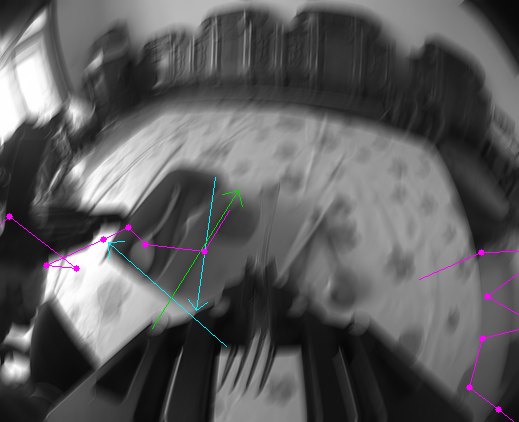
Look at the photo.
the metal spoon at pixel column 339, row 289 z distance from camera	9 in
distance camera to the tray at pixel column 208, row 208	11 in
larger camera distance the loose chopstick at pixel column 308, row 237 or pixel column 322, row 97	pixel column 322, row 97
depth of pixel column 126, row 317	9 in
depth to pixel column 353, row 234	11 in
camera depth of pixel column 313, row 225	12 in
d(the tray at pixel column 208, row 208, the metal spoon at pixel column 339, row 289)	8 in
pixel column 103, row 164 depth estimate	20 in
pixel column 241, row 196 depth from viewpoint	14 in
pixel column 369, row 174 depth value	15 in
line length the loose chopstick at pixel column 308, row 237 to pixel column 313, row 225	1 in
